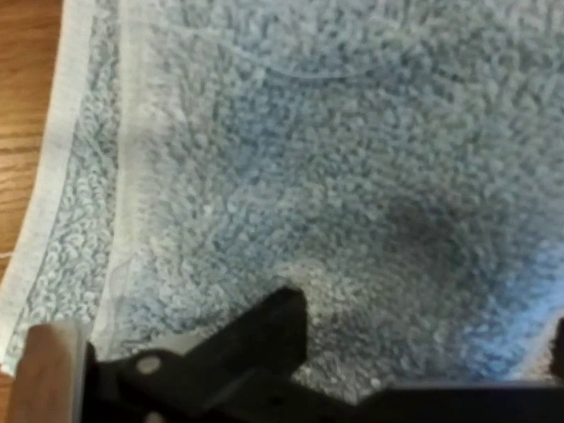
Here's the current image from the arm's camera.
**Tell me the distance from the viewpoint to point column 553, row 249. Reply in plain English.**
From where the picture was taken, point column 553, row 249 is about 12.0 centimetres away.

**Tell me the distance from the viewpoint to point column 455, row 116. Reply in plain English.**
From where the picture was taken, point column 455, row 116 is about 11.5 centimetres away.

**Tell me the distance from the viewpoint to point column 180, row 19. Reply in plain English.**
From where the picture was taken, point column 180, row 19 is about 12.3 centimetres away.

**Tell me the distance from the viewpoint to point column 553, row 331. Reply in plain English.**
From where the picture was taken, point column 553, row 331 is about 13.0 centimetres away.

